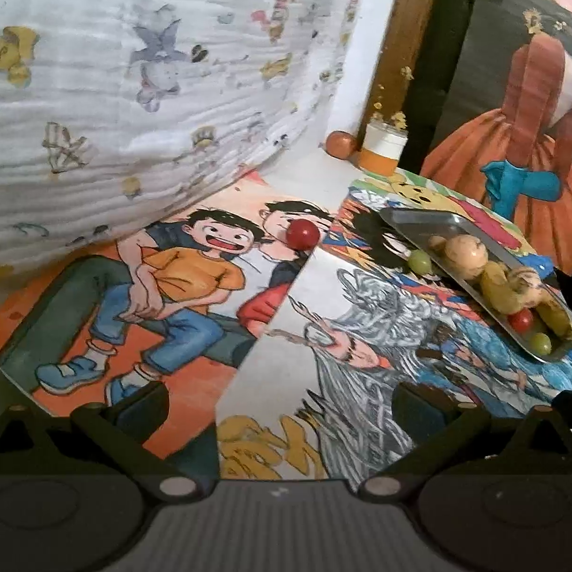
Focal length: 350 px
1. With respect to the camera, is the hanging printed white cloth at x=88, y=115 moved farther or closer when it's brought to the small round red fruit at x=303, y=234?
farther
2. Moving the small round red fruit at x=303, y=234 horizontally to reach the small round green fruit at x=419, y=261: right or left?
right
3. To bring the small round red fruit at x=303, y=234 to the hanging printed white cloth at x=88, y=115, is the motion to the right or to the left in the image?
left
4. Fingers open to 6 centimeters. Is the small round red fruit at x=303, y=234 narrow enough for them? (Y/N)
Y.
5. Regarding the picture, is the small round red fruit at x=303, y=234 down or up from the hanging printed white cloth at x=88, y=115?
down
